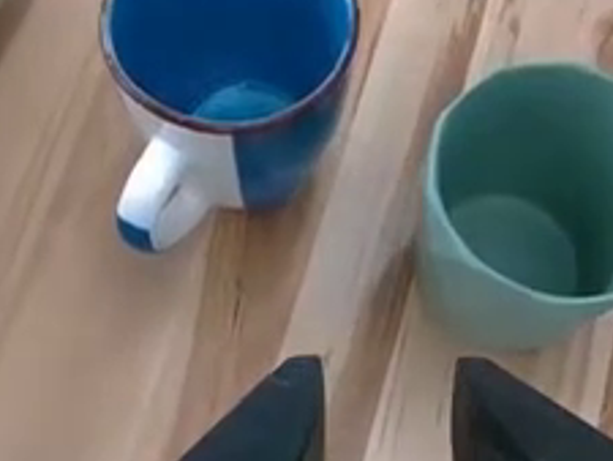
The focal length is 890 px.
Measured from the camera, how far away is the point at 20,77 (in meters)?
0.405

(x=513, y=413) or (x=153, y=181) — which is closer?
(x=513, y=413)

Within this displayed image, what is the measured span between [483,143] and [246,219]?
0.355 ft

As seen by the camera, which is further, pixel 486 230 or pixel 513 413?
pixel 486 230

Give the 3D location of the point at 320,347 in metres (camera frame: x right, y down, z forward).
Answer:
(0.006, 0.048, 0.363)

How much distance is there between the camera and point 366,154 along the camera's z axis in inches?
15.56

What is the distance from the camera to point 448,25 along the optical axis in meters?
0.421

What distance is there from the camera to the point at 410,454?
0.347 m

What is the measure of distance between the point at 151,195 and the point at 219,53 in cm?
9.0

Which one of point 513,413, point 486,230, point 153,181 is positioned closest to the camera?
point 513,413

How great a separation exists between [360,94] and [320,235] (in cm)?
7.2

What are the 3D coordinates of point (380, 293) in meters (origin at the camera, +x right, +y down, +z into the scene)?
(0.031, 0.027, 0.372)

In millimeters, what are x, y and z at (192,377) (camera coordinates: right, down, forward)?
(-46, 60, 357)

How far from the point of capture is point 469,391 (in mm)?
96

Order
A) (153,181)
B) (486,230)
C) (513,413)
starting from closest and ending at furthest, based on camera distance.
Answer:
(513,413), (153,181), (486,230)

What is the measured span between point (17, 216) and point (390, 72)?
0.179m

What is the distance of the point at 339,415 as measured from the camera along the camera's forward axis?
1.157 ft

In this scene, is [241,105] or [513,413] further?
[241,105]

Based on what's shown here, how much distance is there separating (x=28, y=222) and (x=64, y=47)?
8.7 centimetres

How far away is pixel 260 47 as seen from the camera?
0.366m

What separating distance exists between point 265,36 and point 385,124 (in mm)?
73

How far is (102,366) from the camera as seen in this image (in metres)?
0.358

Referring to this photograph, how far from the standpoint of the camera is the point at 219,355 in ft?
1.182
